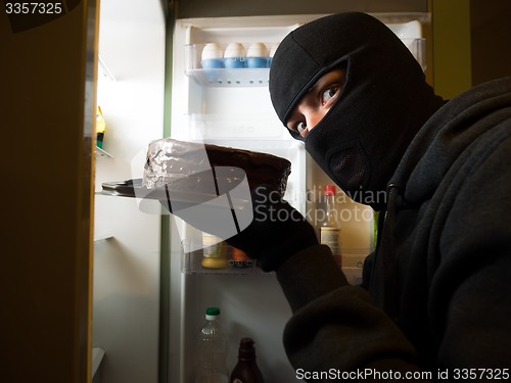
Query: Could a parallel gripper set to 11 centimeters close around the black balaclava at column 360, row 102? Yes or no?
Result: No.
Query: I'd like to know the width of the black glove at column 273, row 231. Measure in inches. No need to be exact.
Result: Around 4 inches, I'd say.
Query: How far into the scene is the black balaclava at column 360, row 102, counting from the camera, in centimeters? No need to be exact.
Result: Depth: 74 centimeters.
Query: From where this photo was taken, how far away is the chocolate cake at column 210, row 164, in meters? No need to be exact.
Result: 0.80 meters, roughly.
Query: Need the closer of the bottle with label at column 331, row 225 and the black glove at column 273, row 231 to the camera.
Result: The nearer one is the black glove.
